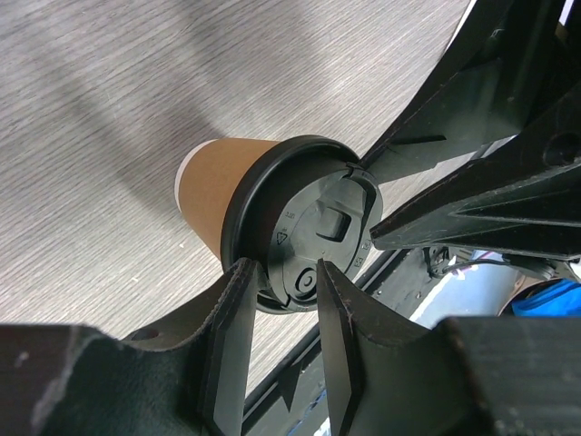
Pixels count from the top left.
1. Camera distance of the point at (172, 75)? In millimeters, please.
Roughly 197 mm.
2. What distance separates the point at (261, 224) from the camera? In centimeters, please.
Roughly 14.2 cm.
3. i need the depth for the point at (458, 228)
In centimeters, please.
Roughly 14.3 cm.
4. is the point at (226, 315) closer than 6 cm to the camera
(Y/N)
N.
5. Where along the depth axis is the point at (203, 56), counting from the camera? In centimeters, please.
Roughly 20.4 cm.
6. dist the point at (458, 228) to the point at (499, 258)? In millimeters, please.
Roughly 410 mm.
